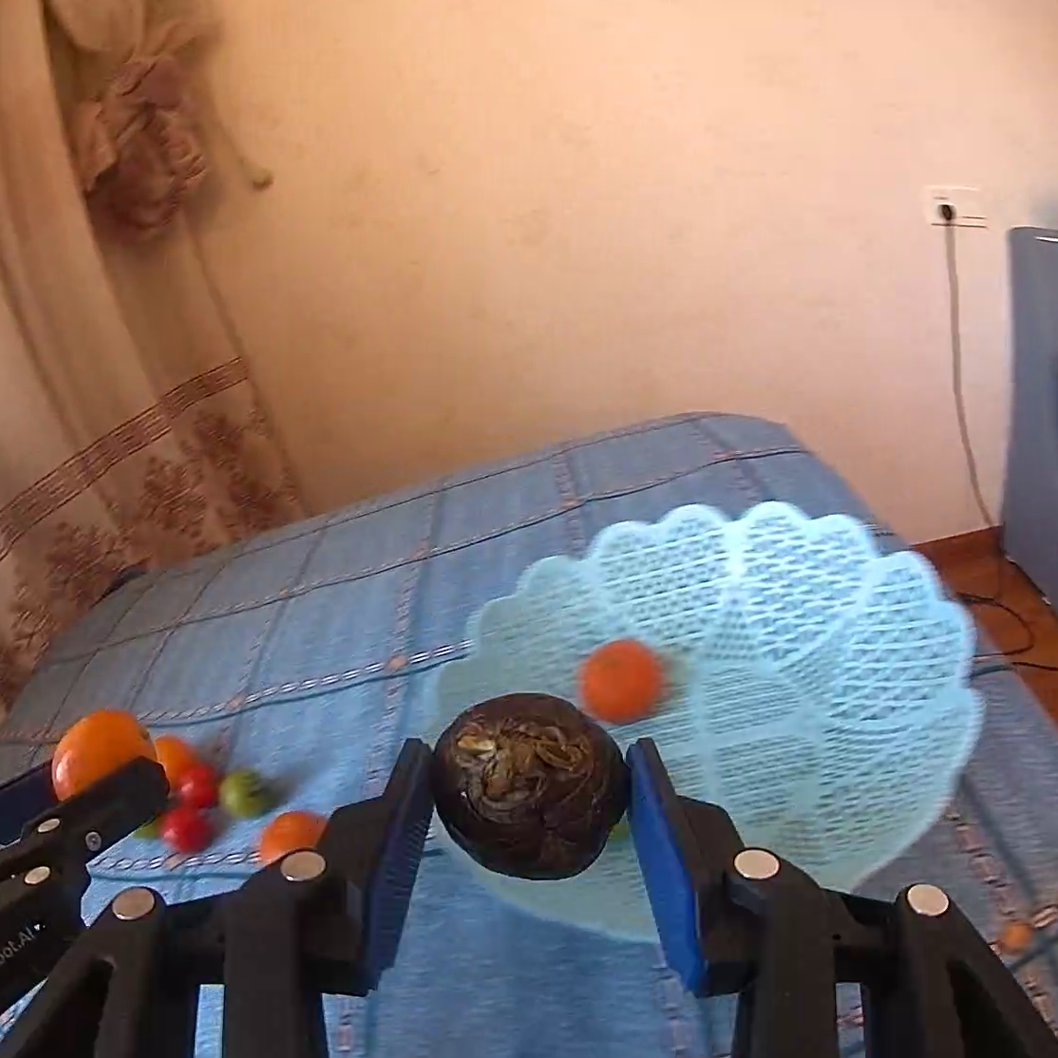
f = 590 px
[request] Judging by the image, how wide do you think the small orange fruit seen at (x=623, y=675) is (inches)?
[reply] 1.5
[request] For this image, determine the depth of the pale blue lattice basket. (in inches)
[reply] 9.1
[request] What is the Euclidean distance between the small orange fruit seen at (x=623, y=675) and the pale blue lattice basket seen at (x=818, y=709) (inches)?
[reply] 3.5
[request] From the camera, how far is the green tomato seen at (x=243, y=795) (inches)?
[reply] 10.8
